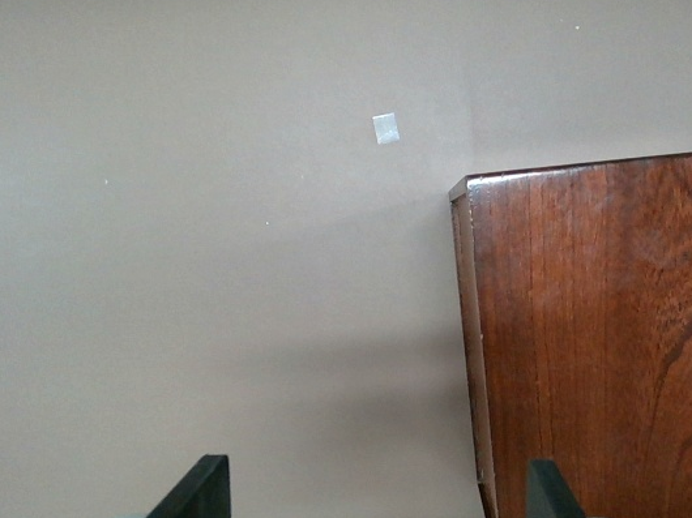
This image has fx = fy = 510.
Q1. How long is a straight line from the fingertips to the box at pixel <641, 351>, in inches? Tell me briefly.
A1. Distance is 10 in.

